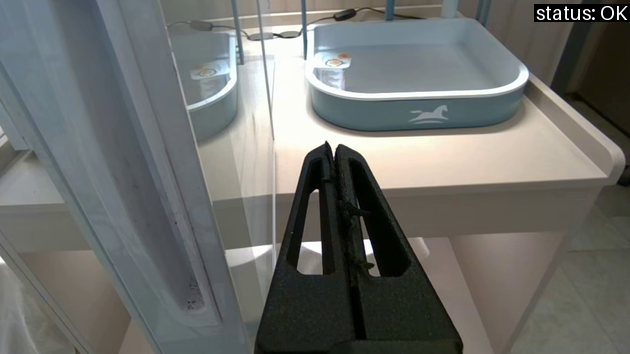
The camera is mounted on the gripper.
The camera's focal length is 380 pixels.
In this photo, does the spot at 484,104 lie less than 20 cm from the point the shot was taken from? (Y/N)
N
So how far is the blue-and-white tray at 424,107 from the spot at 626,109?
209.4 cm
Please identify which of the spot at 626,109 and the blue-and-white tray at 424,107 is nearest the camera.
the blue-and-white tray at 424,107
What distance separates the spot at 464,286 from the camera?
93.5 cm
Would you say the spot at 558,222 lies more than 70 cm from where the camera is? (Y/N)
N
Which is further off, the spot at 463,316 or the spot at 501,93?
the spot at 463,316
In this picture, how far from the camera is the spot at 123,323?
84.5 cm
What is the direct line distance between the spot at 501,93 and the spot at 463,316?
54.4 cm
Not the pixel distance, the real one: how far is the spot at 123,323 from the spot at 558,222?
86.6 cm
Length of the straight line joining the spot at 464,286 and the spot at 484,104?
53.7 cm
